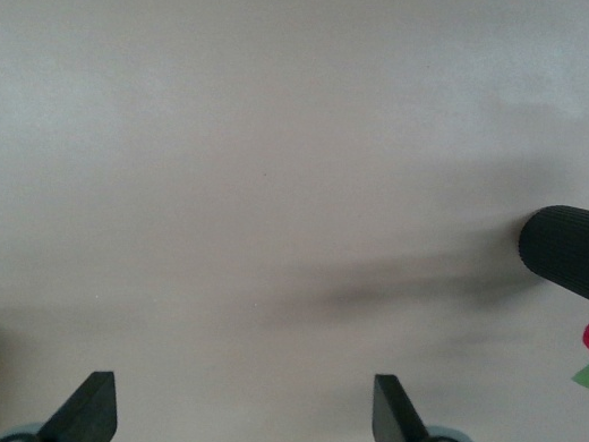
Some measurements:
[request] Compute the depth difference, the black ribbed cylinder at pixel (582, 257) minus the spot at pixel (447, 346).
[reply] About -14.2 centimeters
